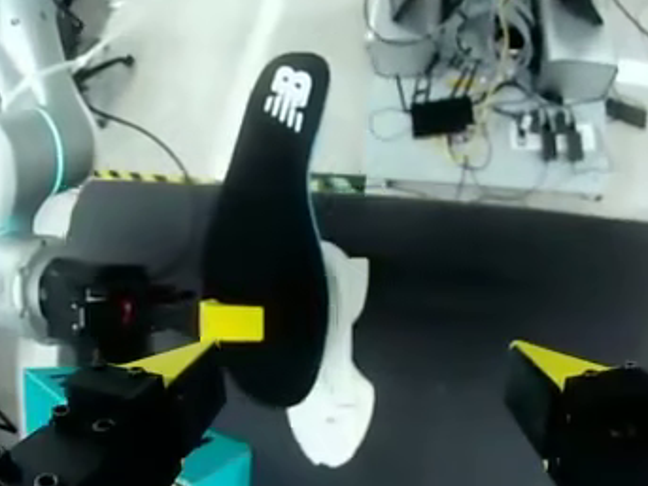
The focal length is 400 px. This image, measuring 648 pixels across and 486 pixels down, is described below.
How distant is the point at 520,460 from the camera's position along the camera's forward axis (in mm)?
421

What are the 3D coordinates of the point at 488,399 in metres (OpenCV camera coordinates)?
(0.201, 0.205, 0.450)

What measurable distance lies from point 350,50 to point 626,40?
1.135m

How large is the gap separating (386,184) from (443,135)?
0.803 feet

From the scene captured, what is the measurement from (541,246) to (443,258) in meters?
0.130

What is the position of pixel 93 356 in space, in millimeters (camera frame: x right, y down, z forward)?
(-165, 84, 243)

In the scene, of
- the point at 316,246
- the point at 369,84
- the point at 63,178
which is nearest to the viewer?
the point at 316,246

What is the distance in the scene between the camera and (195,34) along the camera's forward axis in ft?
5.773

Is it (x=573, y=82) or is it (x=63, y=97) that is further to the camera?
(x=573, y=82)

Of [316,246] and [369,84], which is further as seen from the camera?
[369,84]

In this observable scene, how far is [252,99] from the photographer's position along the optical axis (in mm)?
282

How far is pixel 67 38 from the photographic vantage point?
152.0 cm

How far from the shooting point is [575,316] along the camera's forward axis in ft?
1.401

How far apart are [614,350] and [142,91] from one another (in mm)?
2138

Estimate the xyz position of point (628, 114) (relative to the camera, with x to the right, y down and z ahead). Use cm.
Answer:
(103.5, -41.5, 102.1)

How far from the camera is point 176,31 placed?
1.817 metres

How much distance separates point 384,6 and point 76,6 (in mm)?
2727

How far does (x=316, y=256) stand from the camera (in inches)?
9.70

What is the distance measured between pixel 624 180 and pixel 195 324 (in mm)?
1355

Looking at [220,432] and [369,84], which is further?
[369,84]

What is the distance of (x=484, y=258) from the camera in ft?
1.566

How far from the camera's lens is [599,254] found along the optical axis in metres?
0.425

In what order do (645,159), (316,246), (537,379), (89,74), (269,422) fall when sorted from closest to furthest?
(537,379), (316,246), (269,422), (645,159), (89,74)
